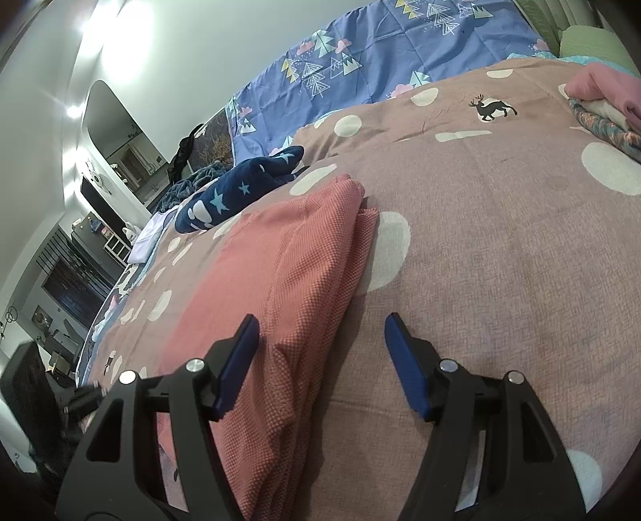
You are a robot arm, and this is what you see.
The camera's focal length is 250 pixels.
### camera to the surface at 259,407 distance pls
Somewhere near 8.7 centimetres.

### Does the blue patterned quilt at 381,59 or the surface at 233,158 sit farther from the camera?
That's the surface at 233,158.

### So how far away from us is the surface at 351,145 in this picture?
49.2 centimetres from the camera.

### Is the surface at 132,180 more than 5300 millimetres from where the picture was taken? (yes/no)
no

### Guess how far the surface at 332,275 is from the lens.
Approximately 12.5 centimetres.

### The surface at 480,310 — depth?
I'd estimate 8.4 centimetres.

